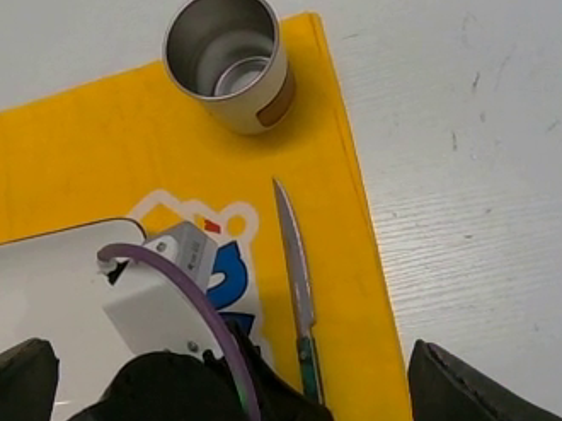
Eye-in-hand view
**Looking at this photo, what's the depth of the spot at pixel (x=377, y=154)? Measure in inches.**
Roughly 19 inches.

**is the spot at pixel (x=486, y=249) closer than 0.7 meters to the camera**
yes

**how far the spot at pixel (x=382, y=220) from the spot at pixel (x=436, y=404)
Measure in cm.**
35 centimeters or so.

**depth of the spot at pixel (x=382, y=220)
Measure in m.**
It's about 0.47 meters away.

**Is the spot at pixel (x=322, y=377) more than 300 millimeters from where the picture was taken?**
yes

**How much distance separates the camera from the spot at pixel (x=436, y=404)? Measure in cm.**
Approximately 13 centimeters.

